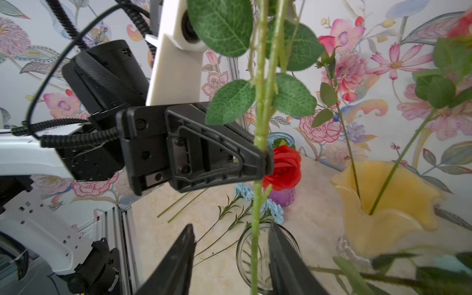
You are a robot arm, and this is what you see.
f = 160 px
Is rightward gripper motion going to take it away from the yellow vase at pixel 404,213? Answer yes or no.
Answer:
no
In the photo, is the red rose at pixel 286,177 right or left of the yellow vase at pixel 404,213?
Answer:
left
